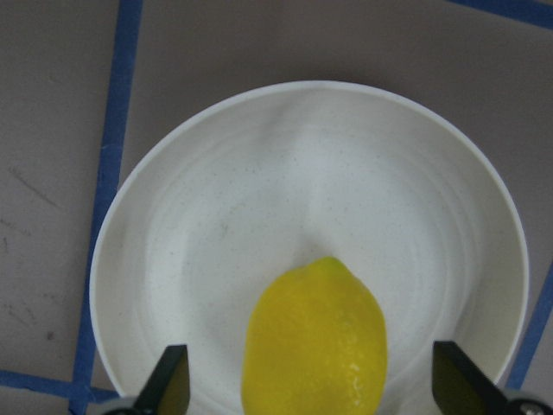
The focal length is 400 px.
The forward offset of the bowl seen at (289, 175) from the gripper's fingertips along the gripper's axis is 3.4 cm.
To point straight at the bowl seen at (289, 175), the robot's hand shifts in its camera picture up.
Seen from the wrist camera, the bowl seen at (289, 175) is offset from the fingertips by 0.7 cm to the left.
